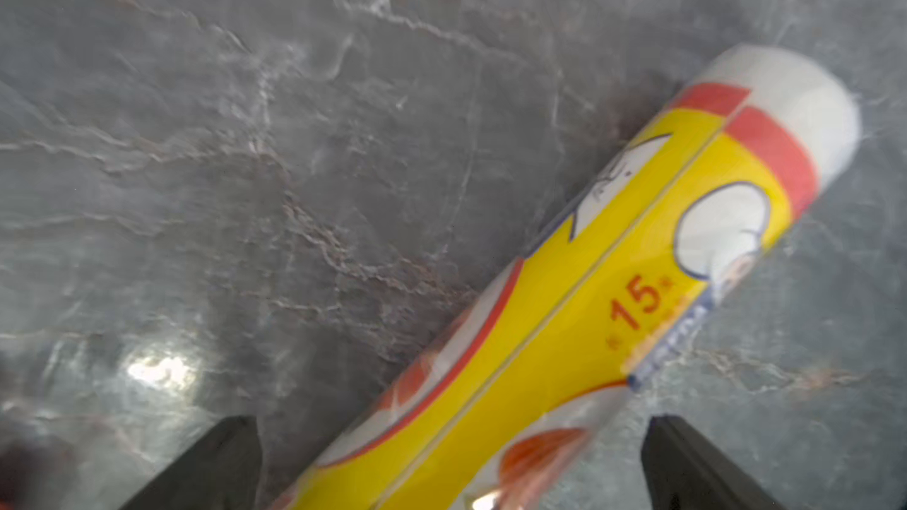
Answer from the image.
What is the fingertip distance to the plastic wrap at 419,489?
Approximately 1.2 centimeters.

